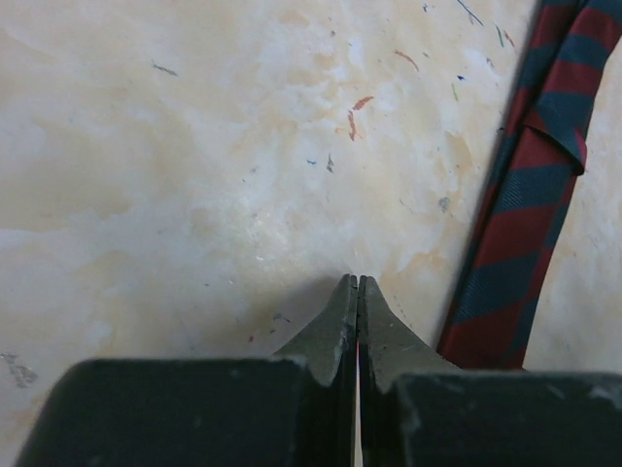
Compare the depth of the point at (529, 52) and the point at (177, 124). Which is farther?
the point at (529, 52)
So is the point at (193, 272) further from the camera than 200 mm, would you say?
no
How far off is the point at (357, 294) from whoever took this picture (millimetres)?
127 mm
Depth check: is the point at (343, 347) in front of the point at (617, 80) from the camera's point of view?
yes
